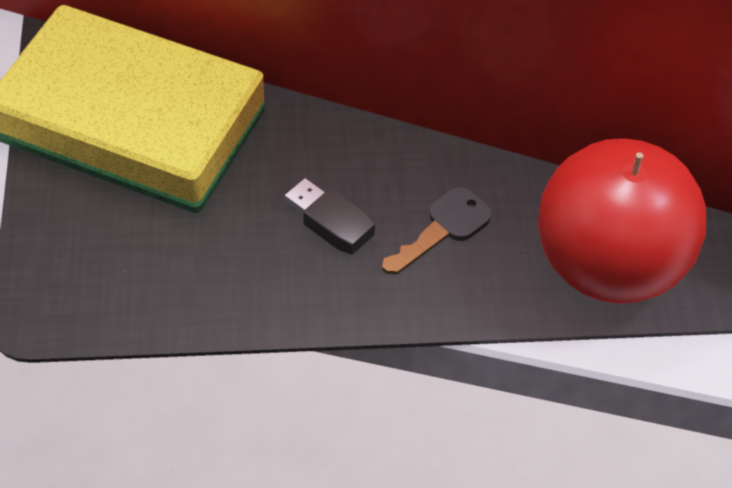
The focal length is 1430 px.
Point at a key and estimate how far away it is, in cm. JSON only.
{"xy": [444, 225], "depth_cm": 57.5}
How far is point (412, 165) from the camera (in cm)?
59.8
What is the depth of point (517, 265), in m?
0.569
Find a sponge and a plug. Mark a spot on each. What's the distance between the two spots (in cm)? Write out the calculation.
Sponge: pixel (130, 107), depth: about 58.0 cm
Plug: pixel (332, 216), depth: about 56.9 cm
Difference in the image plane: about 9.3 cm
Depth difference = 58.0 - 56.9 = 1.1 cm
Total distance = sqrt(difference in the image plane^2 + depth difference^2) = sqrt(9.3^2 + 1.1^2) = 9.4 cm
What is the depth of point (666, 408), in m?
0.549
